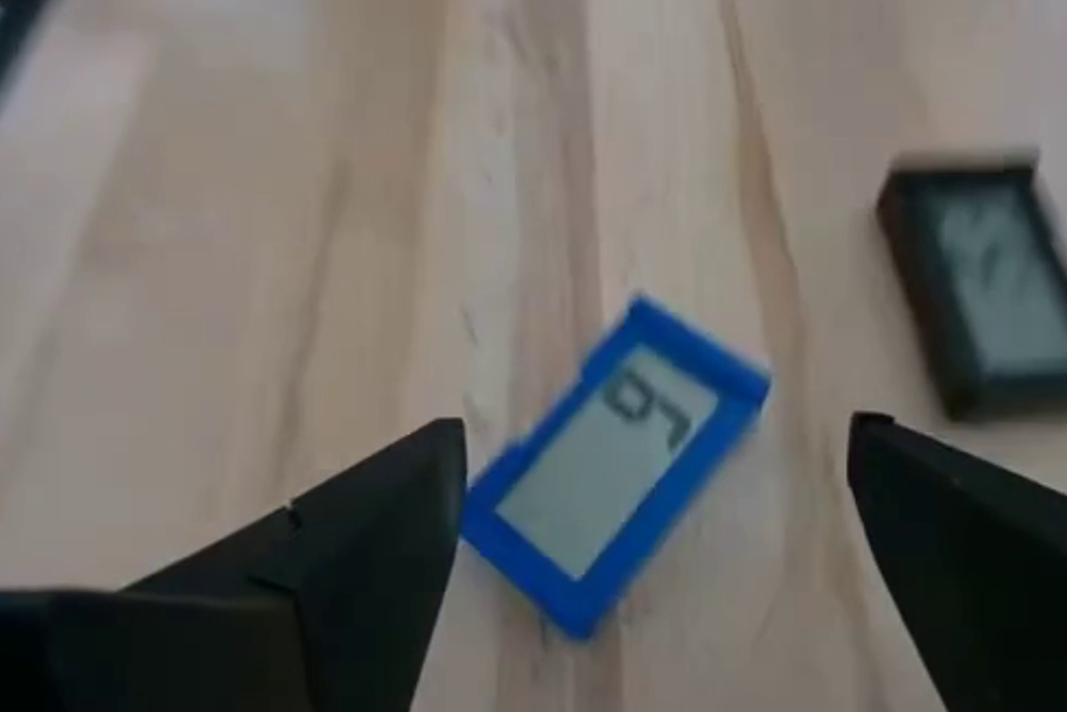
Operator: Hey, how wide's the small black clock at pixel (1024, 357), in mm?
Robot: 36
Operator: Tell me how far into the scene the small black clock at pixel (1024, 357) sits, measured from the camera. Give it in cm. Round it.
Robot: 15
